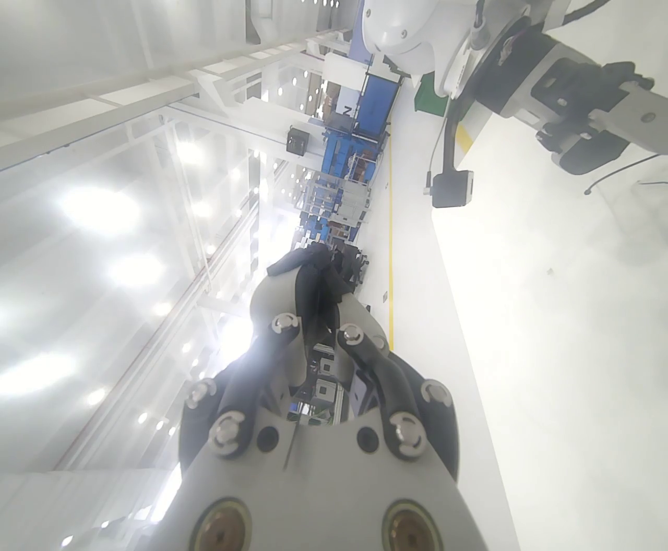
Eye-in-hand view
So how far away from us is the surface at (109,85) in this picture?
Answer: 5.42 m
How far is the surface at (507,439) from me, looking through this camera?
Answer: 0.32 m
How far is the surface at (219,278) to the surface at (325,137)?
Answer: 8.33 m
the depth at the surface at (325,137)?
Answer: 6.93 m
